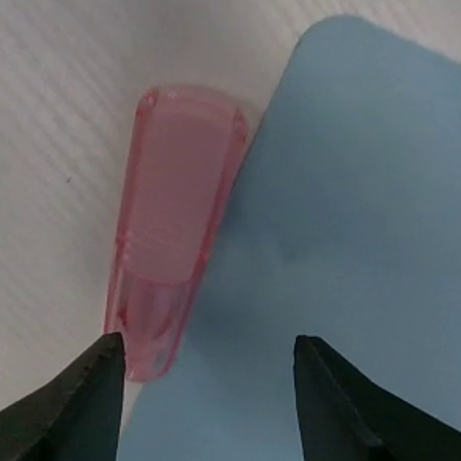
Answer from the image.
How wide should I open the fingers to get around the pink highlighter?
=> 0.025 m.
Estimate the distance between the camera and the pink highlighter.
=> 0.144 m.
